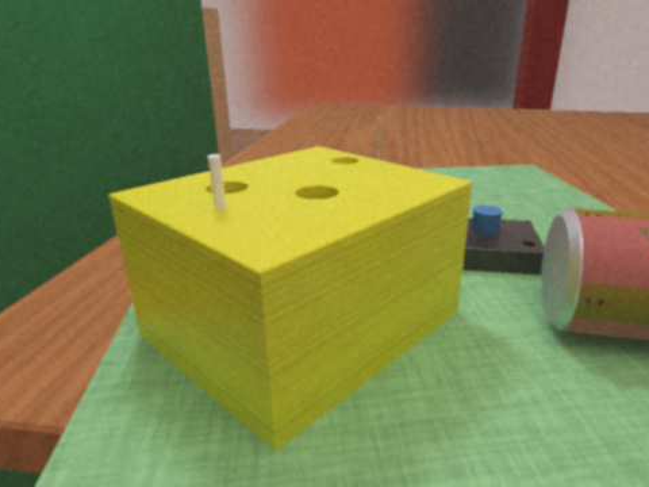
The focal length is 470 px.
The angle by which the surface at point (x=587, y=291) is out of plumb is 9°.
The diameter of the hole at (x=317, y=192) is 2.1 cm.
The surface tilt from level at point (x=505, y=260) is 90°.
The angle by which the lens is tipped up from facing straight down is 66°.
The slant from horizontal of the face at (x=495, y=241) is 1°.
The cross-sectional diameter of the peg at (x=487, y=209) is 2.1 cm.
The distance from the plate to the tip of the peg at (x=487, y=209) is 1.5 cm.
